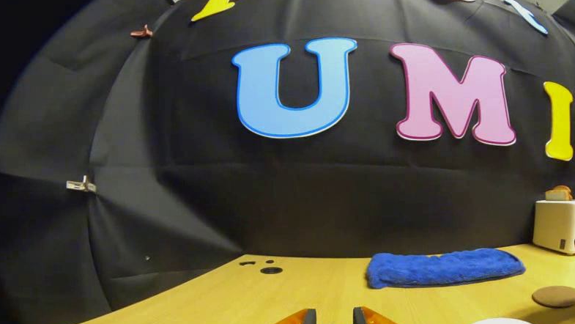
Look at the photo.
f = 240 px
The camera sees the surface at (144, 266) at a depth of 54.2 centimetres.
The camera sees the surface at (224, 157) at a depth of 63.3 centimetres.
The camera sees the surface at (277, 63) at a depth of 59.1 centimetres.
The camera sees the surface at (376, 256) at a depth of 51.9 centimetres.
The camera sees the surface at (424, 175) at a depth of 52.1 centimetres.
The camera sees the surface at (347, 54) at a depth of 55.8 centimetres.
